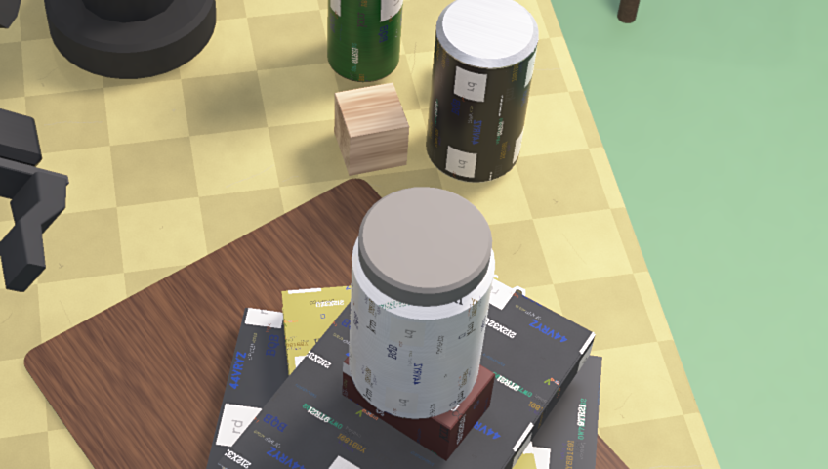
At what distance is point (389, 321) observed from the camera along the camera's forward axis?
75.4 cm

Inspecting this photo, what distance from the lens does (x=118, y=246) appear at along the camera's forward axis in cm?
100.2

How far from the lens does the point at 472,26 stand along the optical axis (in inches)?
38.19

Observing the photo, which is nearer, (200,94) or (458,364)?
(458,364)

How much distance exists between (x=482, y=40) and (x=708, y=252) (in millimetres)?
1085

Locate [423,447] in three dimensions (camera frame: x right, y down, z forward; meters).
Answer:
(0.005, 0.120, 0.857)

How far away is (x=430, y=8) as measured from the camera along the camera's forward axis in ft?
3.779

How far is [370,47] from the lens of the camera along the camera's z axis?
1069 millimetres

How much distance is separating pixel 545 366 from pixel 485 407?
0.049 m

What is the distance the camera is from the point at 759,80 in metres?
2.176

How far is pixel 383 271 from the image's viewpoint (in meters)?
0.736

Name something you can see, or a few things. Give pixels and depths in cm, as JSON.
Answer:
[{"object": "can", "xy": [479, 88], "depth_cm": 97.0}]

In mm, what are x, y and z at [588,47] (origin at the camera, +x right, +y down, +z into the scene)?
(252, -270, 2199)

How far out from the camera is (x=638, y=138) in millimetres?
2097

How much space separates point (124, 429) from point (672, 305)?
113.0cm

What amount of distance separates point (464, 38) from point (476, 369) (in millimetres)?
243

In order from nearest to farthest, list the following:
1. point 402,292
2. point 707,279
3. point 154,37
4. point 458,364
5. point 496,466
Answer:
1. point 402,292
2. point 458,364
3. point 496,466
4. point 154,37
5. point 707,279

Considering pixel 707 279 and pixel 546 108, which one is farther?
pixel 707 279
